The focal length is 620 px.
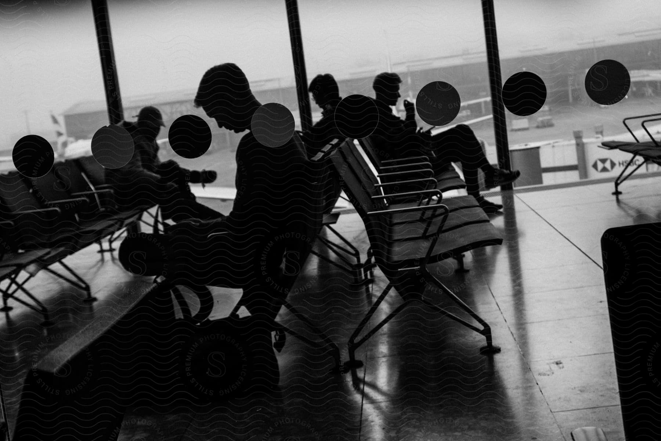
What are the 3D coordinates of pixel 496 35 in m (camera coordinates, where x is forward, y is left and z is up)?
(1.47, -0.40, 0.44)

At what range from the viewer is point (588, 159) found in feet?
13.3

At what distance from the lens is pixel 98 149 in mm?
1177

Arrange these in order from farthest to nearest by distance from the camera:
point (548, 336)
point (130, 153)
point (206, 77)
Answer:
point (548, 336), point (206, 77), point (130, 153)

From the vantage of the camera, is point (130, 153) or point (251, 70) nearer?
point (130, 153)

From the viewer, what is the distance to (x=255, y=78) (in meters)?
3.49

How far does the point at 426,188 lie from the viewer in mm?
3459

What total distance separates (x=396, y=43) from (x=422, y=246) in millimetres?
1325

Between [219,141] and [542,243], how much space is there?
6.73 ft

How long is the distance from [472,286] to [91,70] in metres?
2.47

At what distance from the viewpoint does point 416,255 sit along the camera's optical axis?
90.6 inches

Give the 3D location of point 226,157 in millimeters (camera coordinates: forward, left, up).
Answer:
(4379, 741, 448)

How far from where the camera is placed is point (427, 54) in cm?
252

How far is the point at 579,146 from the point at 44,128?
3227 millimetres

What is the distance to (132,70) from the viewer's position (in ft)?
12.5

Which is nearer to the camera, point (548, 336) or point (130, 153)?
point (130, 153)

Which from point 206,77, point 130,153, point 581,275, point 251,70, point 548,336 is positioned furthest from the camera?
point 251,70

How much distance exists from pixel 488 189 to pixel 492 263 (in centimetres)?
140

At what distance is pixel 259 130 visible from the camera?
1256 millimetres

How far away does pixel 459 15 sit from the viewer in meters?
2.13

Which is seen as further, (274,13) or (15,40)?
(274,13)

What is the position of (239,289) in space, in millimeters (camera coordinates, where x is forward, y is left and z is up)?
(3525, 523, -397)

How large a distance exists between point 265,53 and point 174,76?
0.61 metres
